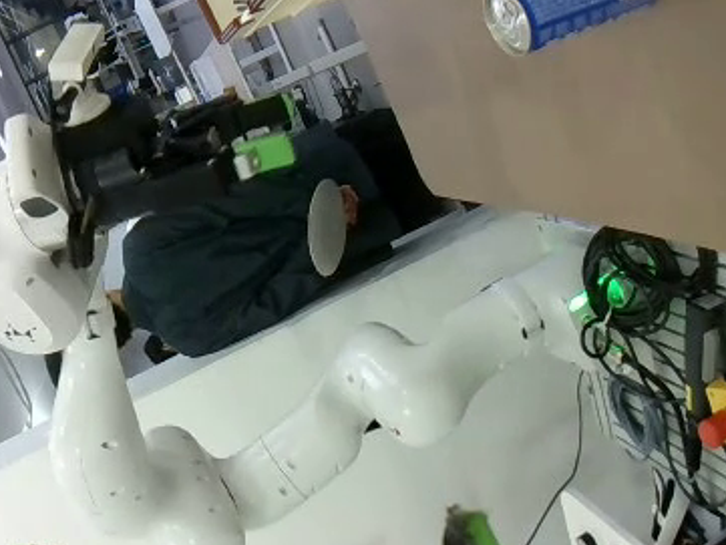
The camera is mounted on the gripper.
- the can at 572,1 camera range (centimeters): 47
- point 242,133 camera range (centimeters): 53
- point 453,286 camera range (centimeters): 183
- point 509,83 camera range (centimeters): 77
